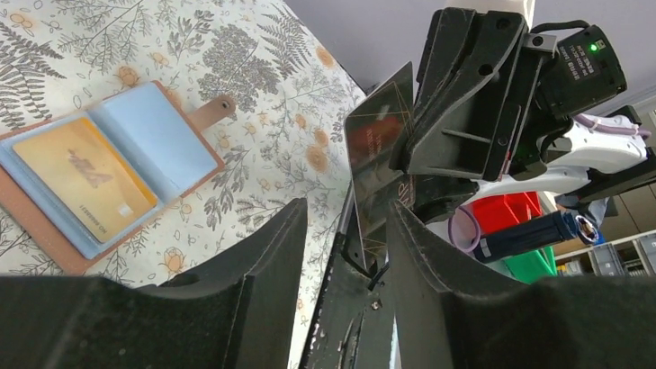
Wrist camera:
If something struck the gold card at (71,157) on its left as seen in the photo, would the gold card at (71,157) move toward the middle or the edge of the frame?

the middle

If you ran np.fliplr on the photo, which side would the gold card at (71,157) appear on, left or right?

right

The card holder at (135,135) should sit in the middle of the final image. Adding canvas is not allowed, only trimming: which side, right or left?

right

